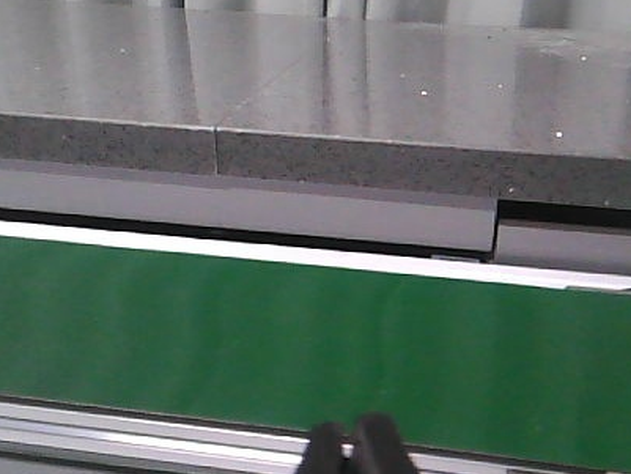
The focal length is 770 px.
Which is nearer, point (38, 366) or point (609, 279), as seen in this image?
point (38, 366)

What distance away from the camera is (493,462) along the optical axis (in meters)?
0.29

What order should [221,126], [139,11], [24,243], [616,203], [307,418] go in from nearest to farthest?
[307,418]
[24,243]
[616,203]
[221,126]
[139,11]

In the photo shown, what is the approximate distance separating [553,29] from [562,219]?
70.3cm

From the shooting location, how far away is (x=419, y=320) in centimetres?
39.1

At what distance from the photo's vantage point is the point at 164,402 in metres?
0.33

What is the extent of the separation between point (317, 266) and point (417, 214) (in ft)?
0.63

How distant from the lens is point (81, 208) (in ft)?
2.21

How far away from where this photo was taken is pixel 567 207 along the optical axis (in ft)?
1.96

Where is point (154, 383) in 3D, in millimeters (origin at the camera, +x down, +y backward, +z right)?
(64, -339, -70)

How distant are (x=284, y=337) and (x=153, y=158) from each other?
0.991ft

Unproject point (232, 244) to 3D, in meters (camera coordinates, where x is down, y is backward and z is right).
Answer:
(0.007, -0.646, -0.069)

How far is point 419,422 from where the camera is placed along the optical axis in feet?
1.03

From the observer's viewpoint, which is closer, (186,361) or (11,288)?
(186,361)

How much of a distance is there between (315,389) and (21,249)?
0.22 meters

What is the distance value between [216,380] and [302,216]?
30.7 centimetres

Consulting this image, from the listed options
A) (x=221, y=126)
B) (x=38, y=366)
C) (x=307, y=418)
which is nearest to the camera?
(x=307, y=418)

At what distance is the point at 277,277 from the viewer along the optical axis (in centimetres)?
43.1

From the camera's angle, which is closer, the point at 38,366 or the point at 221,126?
the point at 38,366

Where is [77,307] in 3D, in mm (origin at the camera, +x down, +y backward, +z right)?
(36, -400, -121)

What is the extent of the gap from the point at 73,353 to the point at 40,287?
0.07 m

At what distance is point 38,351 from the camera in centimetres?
36.1

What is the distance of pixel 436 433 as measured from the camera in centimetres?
30.8
